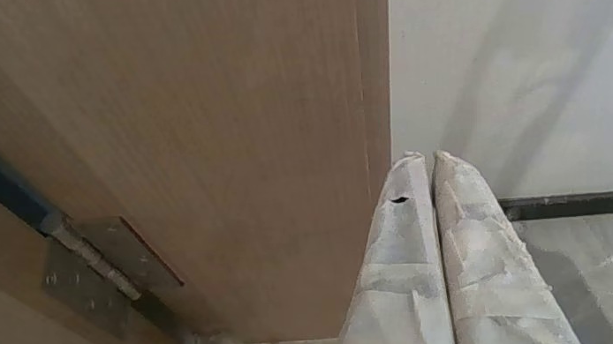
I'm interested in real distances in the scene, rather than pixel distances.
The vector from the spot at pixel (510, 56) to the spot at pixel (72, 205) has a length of 39.5 centimeters.
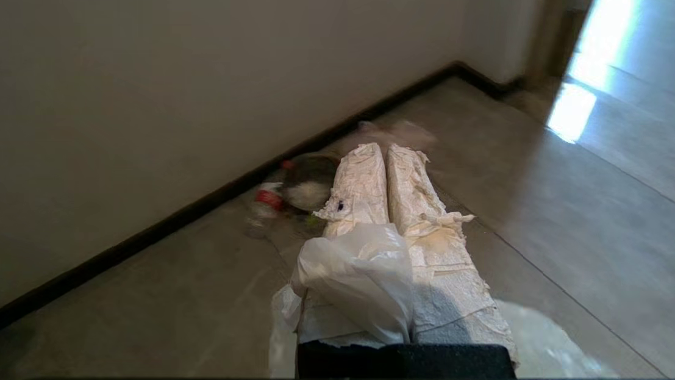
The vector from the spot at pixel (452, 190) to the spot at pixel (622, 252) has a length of 37.6 centimeters.
